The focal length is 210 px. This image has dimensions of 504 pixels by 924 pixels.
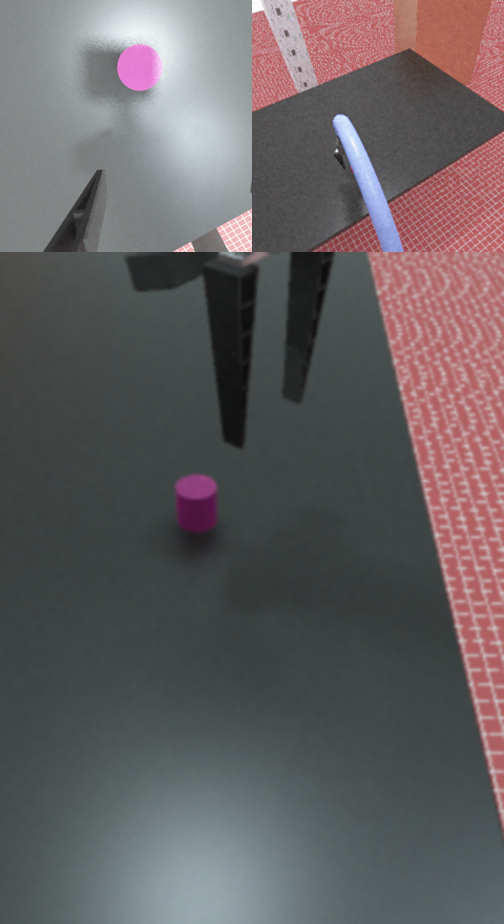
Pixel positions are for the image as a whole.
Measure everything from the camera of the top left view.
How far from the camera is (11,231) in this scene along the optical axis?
0.812 feet

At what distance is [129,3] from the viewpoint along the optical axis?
0.179 metres

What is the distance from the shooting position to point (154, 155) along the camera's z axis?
218mm

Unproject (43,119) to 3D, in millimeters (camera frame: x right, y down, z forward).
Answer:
(-80, -6, 209)

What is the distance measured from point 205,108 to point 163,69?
0.057 metres

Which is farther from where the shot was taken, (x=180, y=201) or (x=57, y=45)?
(x=180, y=201)

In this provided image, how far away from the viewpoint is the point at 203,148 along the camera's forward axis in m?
0.214

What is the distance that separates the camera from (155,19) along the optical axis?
0.181 m

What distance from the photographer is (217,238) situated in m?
0.576

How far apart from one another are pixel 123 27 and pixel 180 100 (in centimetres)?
8.5

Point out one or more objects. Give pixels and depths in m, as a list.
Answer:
- cylinder (139, 67): 0.160 m

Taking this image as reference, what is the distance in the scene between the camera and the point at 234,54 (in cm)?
18.8

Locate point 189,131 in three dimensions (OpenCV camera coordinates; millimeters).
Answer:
(65, 6, 210)

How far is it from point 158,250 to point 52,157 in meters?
0.169

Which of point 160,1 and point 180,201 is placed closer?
point 160,1

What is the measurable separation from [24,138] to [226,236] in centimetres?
126.5

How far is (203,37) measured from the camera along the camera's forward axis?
184 millimetres
